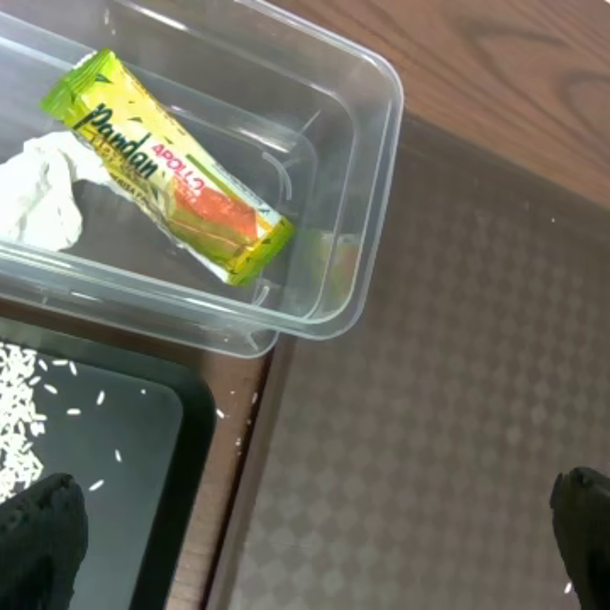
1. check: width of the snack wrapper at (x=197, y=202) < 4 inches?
Yes
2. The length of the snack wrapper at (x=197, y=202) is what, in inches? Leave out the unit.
5
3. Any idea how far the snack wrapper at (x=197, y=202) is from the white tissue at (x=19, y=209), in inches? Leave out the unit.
3
